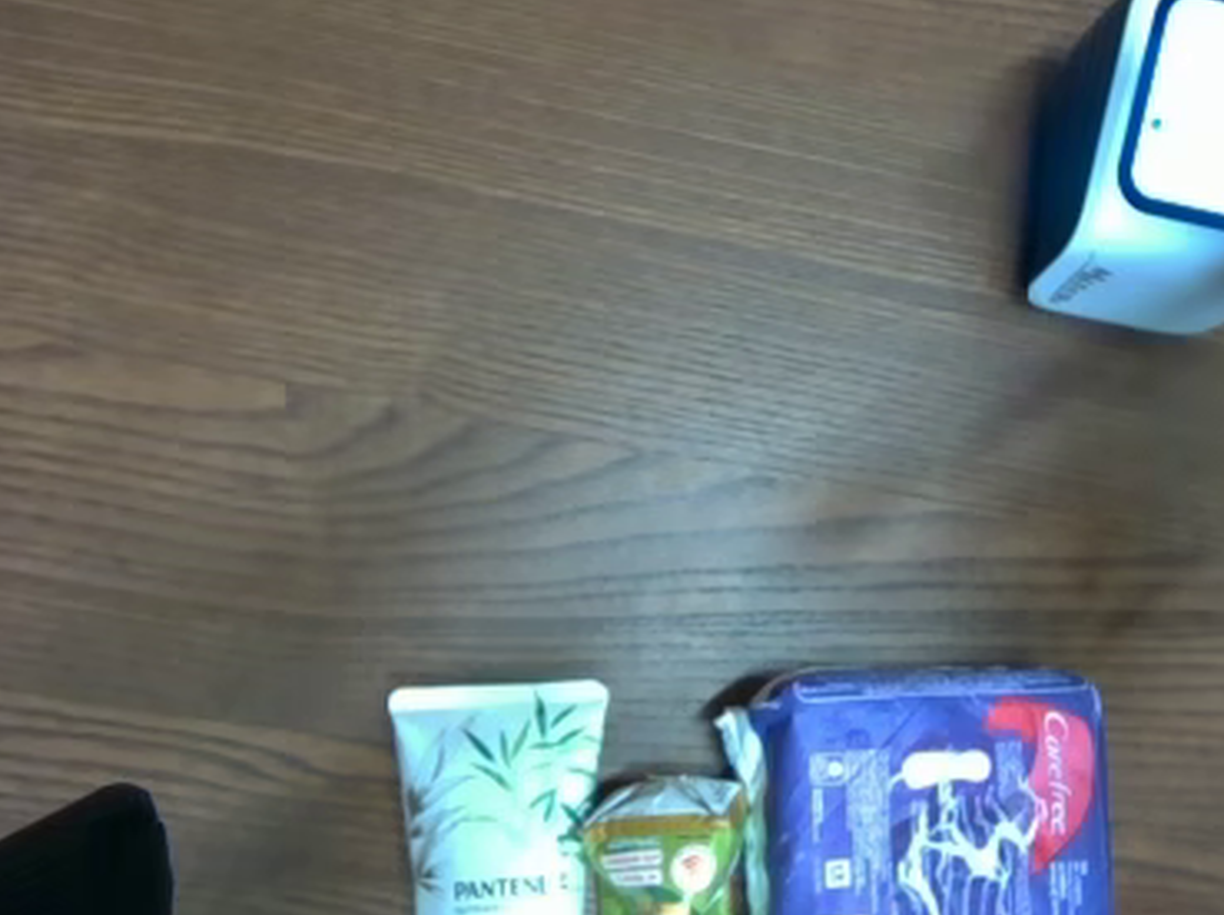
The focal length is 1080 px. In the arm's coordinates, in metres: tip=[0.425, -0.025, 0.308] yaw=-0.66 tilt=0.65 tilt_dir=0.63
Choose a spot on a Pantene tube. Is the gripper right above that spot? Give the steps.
Pantene tube: pixel (499, 744)
Spot straight below the gripper: (535, 690)
Offset right in the image ≈ -0.012 m
Offset up in the image ≈ -0.018 m
Image right, in the arm's axes = (cos(yaw), sin(yaw)) = (cos(-0.66), sin(-0.66)) = (0.790, -0.613)
Image up, in the arm's axes = (-sin(yaw), cos(yaw)) = (0.613, 0.790)
Move = offset right × image right + offset up × image up = -0.012 × (0.790, -0.613) + (-0.018) × (0.613, 0.790) = (-0.021, -0.007) m
New position = tip + move = (0.425, -0.025) + (-0.021, -0.007) = (0.404, -0.032) m
Distance to move = √((-0.021)² + (-0.007)²) = 0.022 m
Lined up (within 0.02 m)? 0.022 ≥ 0.02, so no
